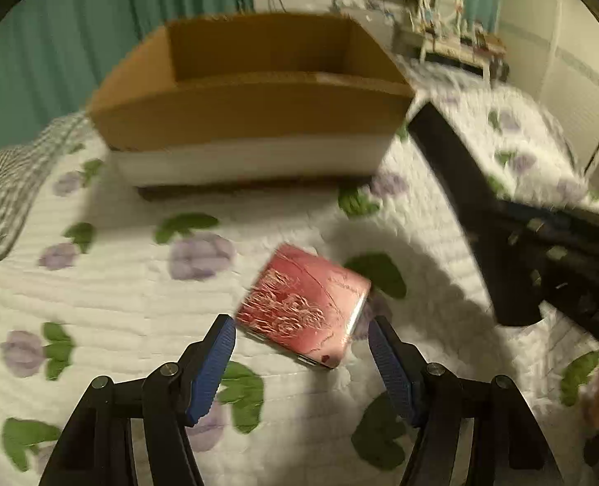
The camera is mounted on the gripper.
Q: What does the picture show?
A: A robot gripper's black and blue fingers reach toward a small red case on a floral cloth, with an open box behind it and another black gripper at the right.
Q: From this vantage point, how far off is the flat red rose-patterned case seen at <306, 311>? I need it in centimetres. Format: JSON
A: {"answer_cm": 14.5}
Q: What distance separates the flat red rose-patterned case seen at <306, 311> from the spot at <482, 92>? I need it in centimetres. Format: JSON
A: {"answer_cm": 45.0}
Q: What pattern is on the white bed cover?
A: Purple flowers with green leaves
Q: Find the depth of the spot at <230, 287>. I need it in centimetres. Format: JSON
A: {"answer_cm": 16.8}
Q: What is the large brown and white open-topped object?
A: A box
